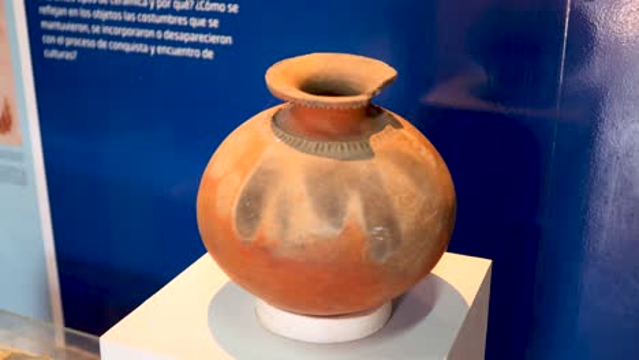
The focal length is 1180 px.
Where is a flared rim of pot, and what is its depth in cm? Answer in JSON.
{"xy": [329, 79], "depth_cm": 136.5}
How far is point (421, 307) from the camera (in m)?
1.449
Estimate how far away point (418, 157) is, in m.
1.312
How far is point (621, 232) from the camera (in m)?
1.669
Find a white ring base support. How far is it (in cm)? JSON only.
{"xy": [322, 323], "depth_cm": 136.4}
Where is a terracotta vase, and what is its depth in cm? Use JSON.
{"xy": [327, 192], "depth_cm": 125.2}
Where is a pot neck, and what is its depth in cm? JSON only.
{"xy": [328, 122], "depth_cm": 129.3}
